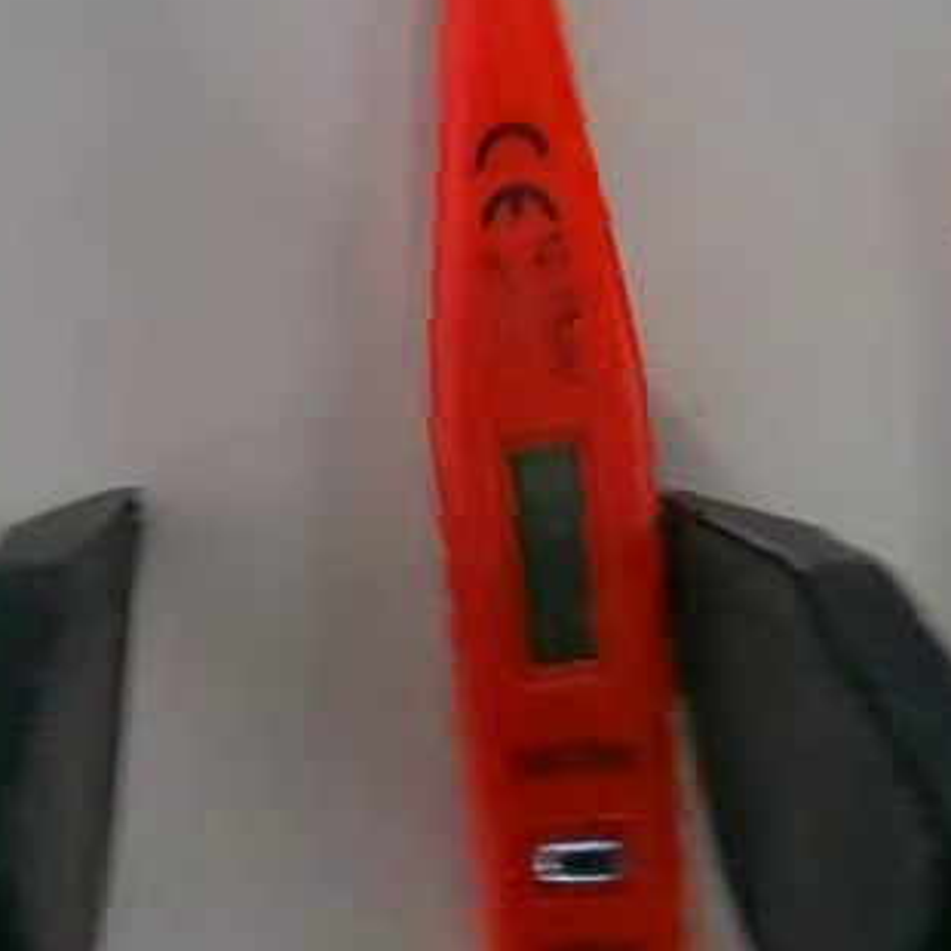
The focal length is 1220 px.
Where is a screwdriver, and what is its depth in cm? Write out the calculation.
Pixel: (565, 682)
Opposite edges: (431, 438), (644, 418)
Span in the image = sqrt((644 - 431)**2 + (438 - 418)**2) = 214 px
Physical span ~ 1.6 cm
Distance from the camera = focal length * physical span / span in the image = 1220 * 1.6 / 214 = 9.1 cm
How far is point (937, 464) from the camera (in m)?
0.097
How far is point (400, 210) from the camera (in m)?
0.097
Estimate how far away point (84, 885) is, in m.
0.082
